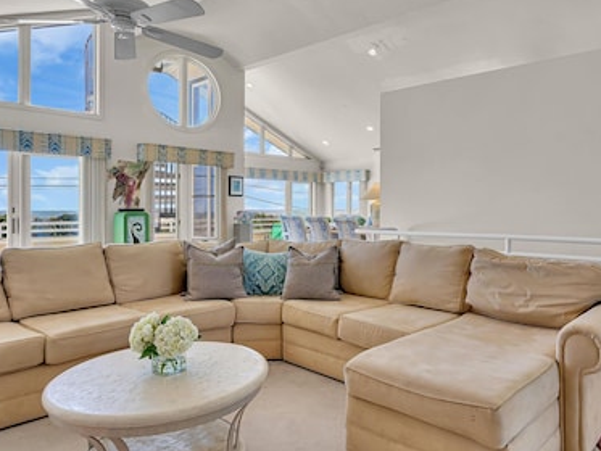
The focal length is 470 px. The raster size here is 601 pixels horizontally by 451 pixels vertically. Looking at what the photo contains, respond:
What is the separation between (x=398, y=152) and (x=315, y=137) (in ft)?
17.5

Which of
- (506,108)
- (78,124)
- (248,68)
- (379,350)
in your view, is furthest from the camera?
(248,68)

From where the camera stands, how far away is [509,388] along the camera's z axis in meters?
1.74

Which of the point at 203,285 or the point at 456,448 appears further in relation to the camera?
the point at 203,285

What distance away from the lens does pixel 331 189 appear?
40.4ft

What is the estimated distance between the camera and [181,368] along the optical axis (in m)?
2.23

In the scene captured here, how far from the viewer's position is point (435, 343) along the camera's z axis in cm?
230

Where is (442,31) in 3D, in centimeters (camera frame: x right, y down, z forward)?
(186, -253, 584)

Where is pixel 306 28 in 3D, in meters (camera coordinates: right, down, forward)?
(0.11, -2.55, 5.96)

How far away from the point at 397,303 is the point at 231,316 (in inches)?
46.8

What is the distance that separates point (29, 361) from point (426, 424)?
211 cm

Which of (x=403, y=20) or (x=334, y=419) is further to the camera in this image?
(x=403, y=20)

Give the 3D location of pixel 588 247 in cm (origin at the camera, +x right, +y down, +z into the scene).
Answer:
(278, 21, 427)

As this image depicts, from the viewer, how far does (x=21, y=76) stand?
590cm

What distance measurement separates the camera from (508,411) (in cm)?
167

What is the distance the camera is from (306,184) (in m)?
12.1

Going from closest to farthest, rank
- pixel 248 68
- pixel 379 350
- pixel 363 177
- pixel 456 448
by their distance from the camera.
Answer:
pixel 456 448
pixel 379 350
pixel 248 68
pixel 363 177

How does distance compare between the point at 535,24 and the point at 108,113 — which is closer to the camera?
the point at 535,24

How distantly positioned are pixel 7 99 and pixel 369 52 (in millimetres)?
4699

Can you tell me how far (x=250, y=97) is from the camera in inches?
407

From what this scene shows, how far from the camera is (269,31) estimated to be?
6.41m

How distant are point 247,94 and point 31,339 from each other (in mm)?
8217

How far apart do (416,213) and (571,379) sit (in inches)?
143
